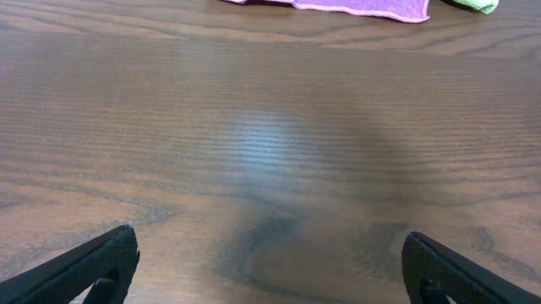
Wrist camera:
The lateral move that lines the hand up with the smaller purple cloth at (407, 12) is 5.9 inches right.
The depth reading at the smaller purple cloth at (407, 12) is 11.6 inches.
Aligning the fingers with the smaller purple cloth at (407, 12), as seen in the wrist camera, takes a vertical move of 3.4 inches up.
